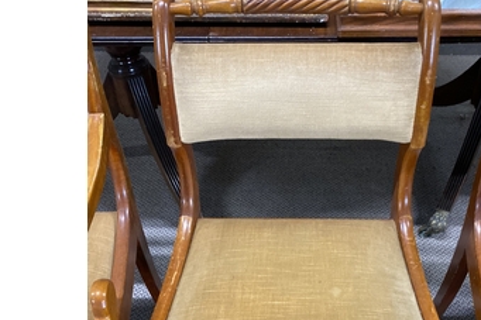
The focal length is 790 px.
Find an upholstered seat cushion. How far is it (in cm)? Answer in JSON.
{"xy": [295, 317], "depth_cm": 121.9}
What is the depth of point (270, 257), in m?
1.328
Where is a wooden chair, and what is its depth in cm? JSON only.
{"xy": [296, 269], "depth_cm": 130.3}
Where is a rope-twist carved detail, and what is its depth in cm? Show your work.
Position in the image: (292, 3)
Endpoints: (171, 6), (419, 3)
Span in pixels = sqrt((419 - 171)^2 + (6 - 3)^2) = 248 px
Actual span ≈ 36.7 cm
Distance = focal length * actual span / span in pixels = 790 * 36.7 / 248 = 116.9 cm
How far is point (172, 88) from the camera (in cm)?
124.0
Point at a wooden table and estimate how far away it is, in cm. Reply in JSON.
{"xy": [143, 75], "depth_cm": 163.6}
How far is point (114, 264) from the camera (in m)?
1.304
